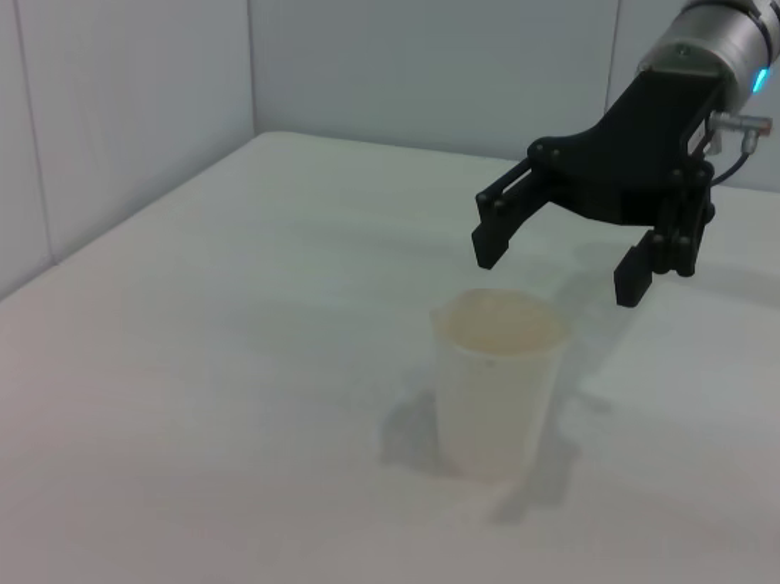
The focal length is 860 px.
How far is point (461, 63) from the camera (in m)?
0.908
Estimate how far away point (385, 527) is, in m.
0.413
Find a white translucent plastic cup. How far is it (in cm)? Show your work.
Pixel: (499, 387)
Opposite edges: (500, 289), (500, 480)
Size in the image = 480 − 289 = 191 px
Actual size ≈ 9.9 cm
Depth = focal length × actual size / size in the image = 860 × 9.9 / 191 = 44.6 cm
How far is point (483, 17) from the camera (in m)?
0.884
